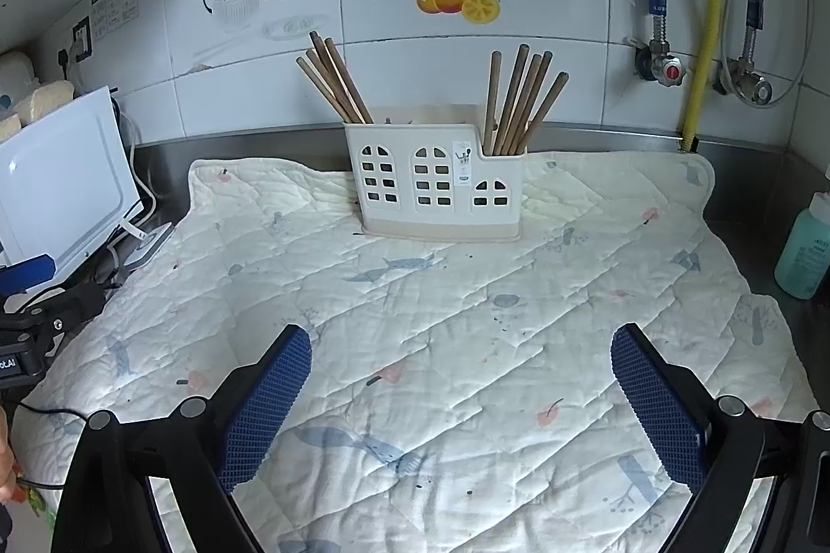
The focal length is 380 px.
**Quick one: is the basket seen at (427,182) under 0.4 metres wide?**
yes

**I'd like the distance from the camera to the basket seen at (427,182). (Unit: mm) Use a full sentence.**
In this image, the depth of the basket seen at (427,182) is roughly 405 millimetres.

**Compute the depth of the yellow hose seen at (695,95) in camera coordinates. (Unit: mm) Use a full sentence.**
From where the picture was taken, the yellow hose seen at (695,95) is about 400 millimetres away.

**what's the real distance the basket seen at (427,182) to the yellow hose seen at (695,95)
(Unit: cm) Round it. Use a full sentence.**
The distance of the basket seen at (427,182) from the yellow hose seen at (695,95) is about 36 centimetres.

